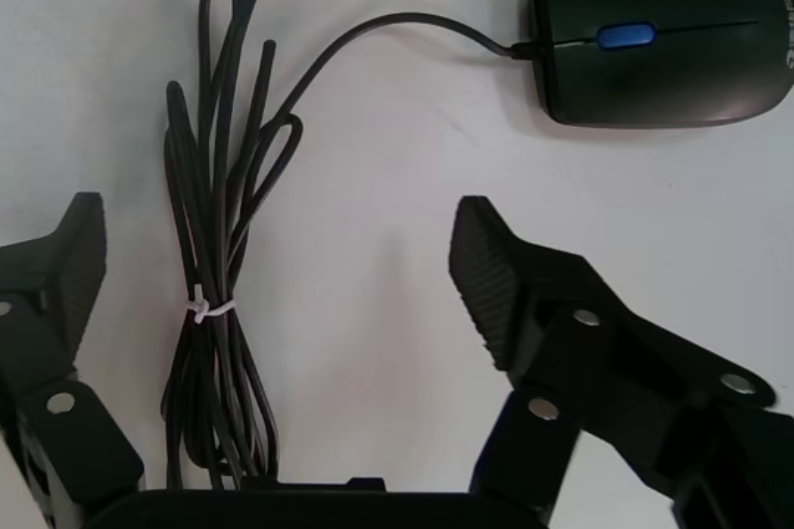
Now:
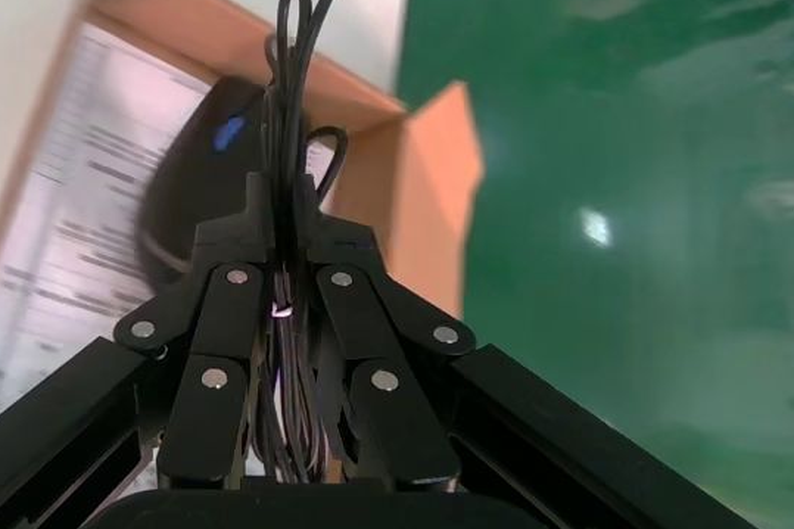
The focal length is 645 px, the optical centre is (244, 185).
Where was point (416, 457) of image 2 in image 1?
on the gripper
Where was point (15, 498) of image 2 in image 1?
on the gripper
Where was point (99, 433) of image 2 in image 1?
on the gripper
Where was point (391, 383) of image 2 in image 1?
on the gripper
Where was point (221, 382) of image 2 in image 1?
on the gripper
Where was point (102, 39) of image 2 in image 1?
out of view
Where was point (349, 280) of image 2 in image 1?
on the gripper
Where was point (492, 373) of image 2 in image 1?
on the gripper
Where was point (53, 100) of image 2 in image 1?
out of view
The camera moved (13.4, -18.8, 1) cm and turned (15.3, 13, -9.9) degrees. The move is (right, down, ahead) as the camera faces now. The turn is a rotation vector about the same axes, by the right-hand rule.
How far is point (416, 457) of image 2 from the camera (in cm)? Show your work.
In image 1: it moves with the camera, so can't triangulate
Depth by eye ≈ 7.7 cm
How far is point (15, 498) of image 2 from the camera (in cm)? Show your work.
In image 1: it moves with the camera, so can't triangulate
Depth by eye ≈ 7.3 cm
